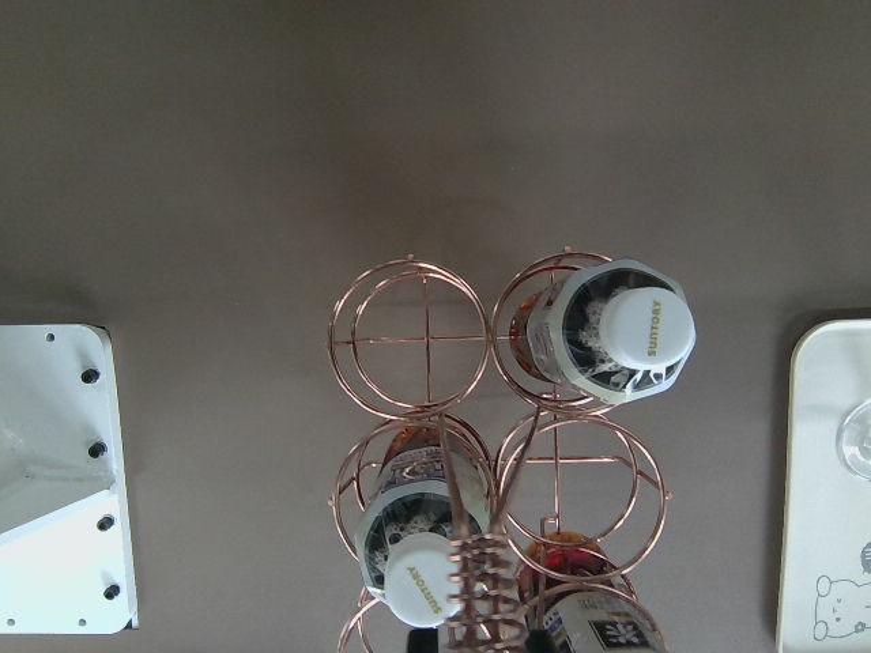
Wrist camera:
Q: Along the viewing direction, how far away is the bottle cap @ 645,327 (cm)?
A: 24.6 centimetres
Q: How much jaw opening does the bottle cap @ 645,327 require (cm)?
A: 3.6 centimetres
